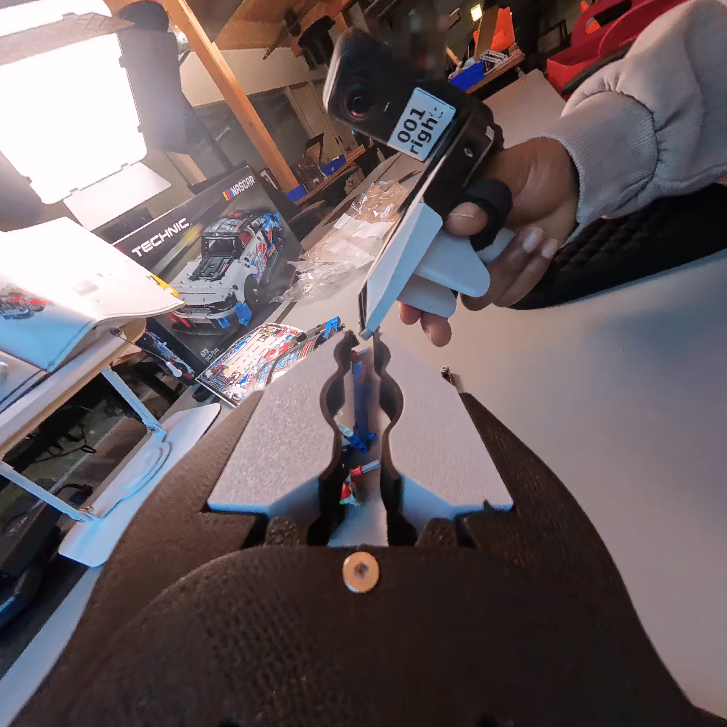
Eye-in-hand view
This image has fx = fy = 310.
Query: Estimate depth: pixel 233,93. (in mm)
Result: about 3459 mm
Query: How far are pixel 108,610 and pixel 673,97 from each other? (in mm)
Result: about 305 mm
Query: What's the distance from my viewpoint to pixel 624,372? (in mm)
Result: about 195 mm
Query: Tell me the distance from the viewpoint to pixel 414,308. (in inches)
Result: about 7.7 in
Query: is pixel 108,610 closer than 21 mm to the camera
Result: nope
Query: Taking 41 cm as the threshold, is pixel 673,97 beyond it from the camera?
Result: nope
